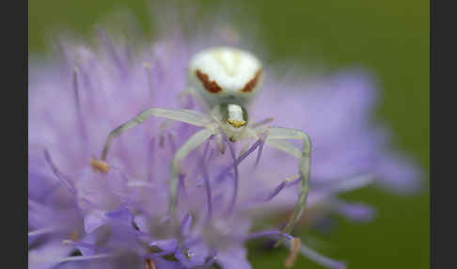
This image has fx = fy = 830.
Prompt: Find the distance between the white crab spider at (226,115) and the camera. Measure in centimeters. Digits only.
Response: 6.6

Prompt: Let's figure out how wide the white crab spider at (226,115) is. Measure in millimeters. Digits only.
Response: 15

